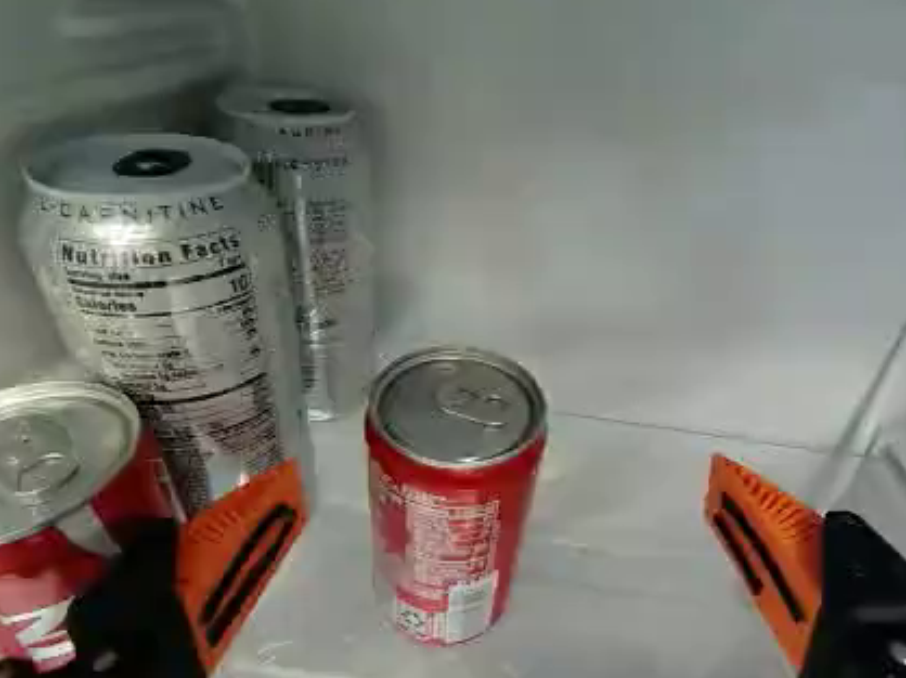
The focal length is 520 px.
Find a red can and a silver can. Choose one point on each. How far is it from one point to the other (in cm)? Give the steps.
Red can: pixel (456, 412), depth ≈ 15.5 cm
Silver can: pixel (148, 228), depth ≈ 12.9 cm
Gap in the image plane ≈ 9.0 cm
Depth gap = 15.5 − 12.9 = 2.6 cm
Total distance = √(gap in the image plane² + depth gap²) = √(9.0² + 2.6²) = 9.4 cm
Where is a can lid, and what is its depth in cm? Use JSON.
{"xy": [14, 460], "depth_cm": 12.7}
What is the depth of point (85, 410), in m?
0.142
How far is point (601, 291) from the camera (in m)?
0.286
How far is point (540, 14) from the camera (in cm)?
22.0
